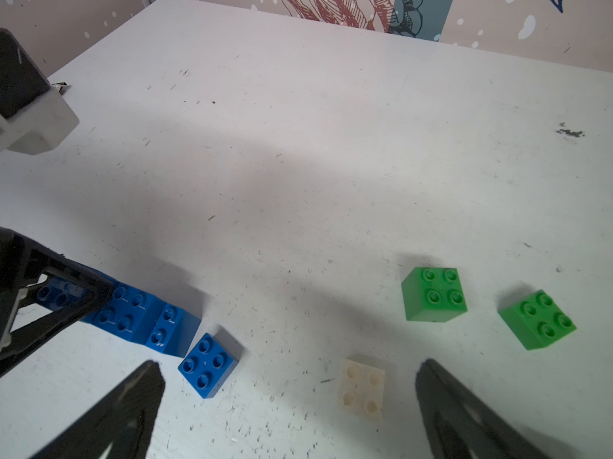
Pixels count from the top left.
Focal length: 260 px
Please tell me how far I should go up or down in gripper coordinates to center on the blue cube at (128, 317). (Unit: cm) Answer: 5.0 down
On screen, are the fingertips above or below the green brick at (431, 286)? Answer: Below.
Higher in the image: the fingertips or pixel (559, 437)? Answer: The fingertips.
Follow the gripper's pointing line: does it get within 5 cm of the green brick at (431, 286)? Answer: No.
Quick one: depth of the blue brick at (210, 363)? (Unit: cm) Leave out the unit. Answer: 20.1
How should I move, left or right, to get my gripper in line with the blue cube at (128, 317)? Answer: left
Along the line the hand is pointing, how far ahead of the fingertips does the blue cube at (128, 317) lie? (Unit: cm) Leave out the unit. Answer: 7.5
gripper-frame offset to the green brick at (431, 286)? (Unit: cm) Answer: 10.7 to the right, 4.0 down and 9.7 forward
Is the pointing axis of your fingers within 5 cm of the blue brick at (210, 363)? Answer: No.
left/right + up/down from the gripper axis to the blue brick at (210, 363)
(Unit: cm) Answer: 6.2 to the left and 9.1 down
